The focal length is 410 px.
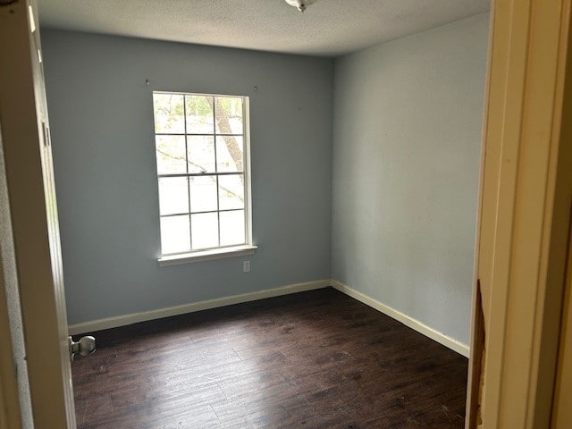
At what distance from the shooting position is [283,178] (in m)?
4.14

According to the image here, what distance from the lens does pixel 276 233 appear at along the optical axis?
165 inches

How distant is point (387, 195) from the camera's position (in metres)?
3.68

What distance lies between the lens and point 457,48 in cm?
291

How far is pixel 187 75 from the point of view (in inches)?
140

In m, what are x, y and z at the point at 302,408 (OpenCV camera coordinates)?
(0.10, 1.15, 2.45)

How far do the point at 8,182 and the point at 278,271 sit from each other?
372cm

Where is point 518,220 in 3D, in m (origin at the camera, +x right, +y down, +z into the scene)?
(0.35, 0.01, 0.63)

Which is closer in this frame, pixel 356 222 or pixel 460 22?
pixel 460 22

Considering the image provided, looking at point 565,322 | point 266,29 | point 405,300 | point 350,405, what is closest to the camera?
point 565,322

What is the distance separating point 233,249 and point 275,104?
4.78ft

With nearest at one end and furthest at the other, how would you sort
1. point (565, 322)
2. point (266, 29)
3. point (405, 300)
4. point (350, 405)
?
point (565, 322) → point (350, 405) → point (266, 29) → point (405, 300)

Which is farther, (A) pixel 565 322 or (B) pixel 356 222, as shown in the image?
(B) pixel 356 222

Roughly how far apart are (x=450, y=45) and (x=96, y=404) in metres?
3.33

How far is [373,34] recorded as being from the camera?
3.27 meters

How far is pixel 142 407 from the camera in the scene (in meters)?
2.48

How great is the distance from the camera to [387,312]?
150 inches

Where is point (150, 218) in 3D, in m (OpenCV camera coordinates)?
(-1.17, 0.03, 3.57)

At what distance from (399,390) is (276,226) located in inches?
79.2

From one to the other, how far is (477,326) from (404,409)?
1.99 meters

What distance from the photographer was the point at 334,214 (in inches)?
175

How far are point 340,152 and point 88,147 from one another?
2.34 meters
